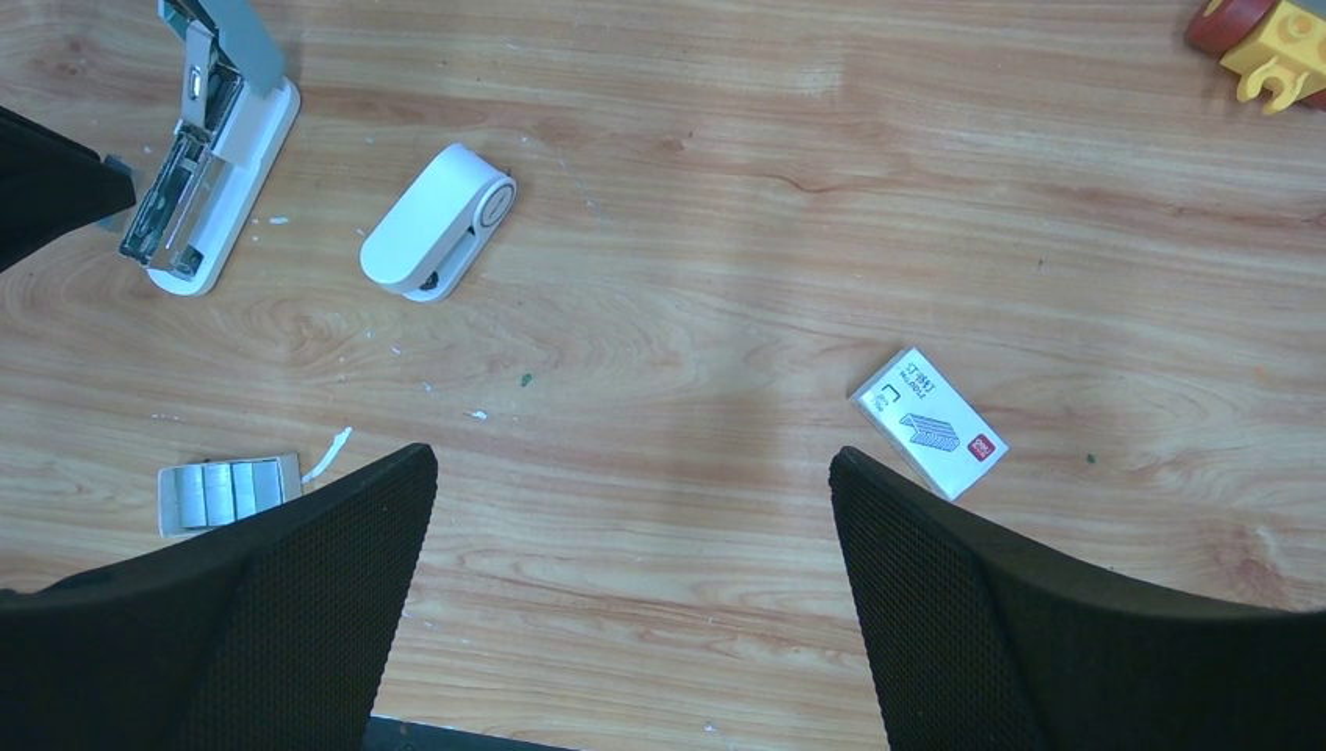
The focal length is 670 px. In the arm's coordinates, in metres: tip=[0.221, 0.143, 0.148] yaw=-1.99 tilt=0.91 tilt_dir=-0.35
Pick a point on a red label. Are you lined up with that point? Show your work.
Red label: pixel (981, 448)
Going straight down, the gripper lands at: (671, 430)
Offset right in the picture ≈ 0.121 m
Offset up in the picture ≈ -0.005 m
Picture right, in the arm's axes = (cos(yaw), sin(yaw)) = (cos(-1.99), sin(-1.99)) = (-0.407, -0.913)
Picture up, in the arm's axes = (-sin(yaw), cos(yaw)) = (0.913, -0.407)
Move = offset right × picture right + offset up × picture up = 0.121 × (-0.407, -0.913) + (-0.005) × (0.913, -0.407) = (-0.054, -0.108) m
Goal = tip + move = (0.221, 0.143) + (-0.054, -0.108) = (0.167, 0.035) m
Length of the move = √((-0.054)² + (-0.108)²) = 0.121 m
Lined up (within 0.02 m)? 0.121 ≥ 0.02, so no
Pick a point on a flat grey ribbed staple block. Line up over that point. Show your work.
Flat grey ribbed staple block: pixel (227, 488)
Going straight down, the gripper lands at: (671, 430)
Offset right in the picture ≈ -0.193 m
Offset up in the picture ≈ -0.026 m
Picture right, in the arm's axes = (cos(yaw), sin(yaw)) = (cos(-1.99), sin(-1.99)) = (-0.407, -0.913)
Picture up, in the arm's axes = (-sin(yaw), cos(yaw)) = (0.913, -0.407)
Move = offset right × picture right + offset up × picture up = -0.193 × (-0.407, -0.913) + (-0.026) × (0.913, -0.407) = (0.055, 0.187) m
Goal = tip + move = (0.221, 0.143) + (0.055, 0.187) = (0.276, 0.330) m
Length of the move = √(0.055² + 0.187²) = 0.195 m
Lined up to begin with (within 0.02 m)? 0.195 ≥ 0.02, so no
